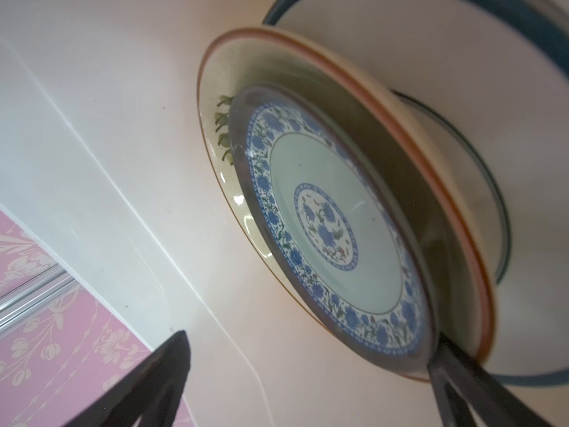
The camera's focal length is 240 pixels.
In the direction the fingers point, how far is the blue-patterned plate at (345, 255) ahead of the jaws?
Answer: Around 0.045 m forward.
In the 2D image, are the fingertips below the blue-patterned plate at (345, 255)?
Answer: Yes.
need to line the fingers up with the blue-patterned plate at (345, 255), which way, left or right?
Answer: Right, as far as I can tell.
